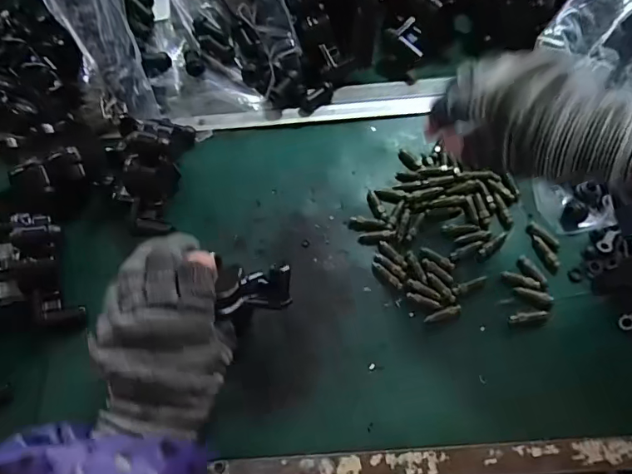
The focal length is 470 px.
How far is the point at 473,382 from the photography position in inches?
13.16

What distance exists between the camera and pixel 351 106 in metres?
0.424

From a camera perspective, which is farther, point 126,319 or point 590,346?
point 590,346

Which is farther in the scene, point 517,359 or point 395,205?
point 395,205

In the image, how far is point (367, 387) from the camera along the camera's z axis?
0.339 metres

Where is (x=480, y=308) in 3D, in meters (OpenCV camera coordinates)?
(0.123, 0.053, 0.352)

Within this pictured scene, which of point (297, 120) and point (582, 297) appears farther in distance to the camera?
point (297, 120)

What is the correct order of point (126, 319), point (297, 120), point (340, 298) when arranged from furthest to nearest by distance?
1. point (297, 120)
2. point (340, 298)
3. point (126, 319)

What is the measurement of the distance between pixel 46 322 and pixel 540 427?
0.365 metres

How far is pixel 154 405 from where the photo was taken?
261 mm

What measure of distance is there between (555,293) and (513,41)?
0.743ft

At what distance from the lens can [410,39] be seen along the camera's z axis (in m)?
0.427

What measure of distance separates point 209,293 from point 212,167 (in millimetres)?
163

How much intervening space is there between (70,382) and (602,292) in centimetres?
40.4

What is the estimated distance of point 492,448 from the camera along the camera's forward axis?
0.318m

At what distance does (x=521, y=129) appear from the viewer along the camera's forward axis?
0.814 ft

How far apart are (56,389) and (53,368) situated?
0.016 metres

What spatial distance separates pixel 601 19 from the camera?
15.01 inches

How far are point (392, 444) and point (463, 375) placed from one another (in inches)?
2.75

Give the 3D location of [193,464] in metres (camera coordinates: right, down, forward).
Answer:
(-0.069, 0.128, 0.266)

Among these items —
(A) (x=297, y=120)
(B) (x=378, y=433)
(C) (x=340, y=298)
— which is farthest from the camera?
(A) (x=297, y=120)

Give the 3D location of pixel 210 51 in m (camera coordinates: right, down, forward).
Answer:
(-0.097, -0.172, 0.437)

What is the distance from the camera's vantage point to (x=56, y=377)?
356mm
